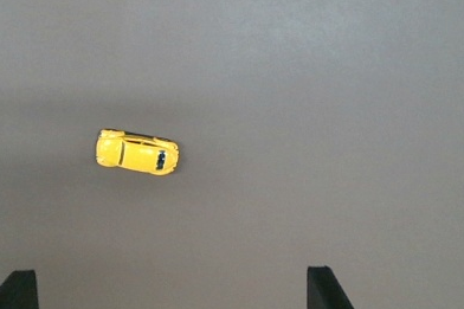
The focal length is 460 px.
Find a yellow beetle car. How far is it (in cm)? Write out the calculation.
Location: (139, 153)
Edge pixels: (96, 145), (177, 159)
Span in pixels = sqrt((177 - 96)^2 + (159 - 145)^2) = 82 px
Actual span: about 10.5 cm
Depth = focal length * actual span / span in pixels = 460 * 10.5 / 82 = 58.9 cm
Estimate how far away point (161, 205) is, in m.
0.617
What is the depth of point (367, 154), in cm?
60.1
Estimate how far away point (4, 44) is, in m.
0.593
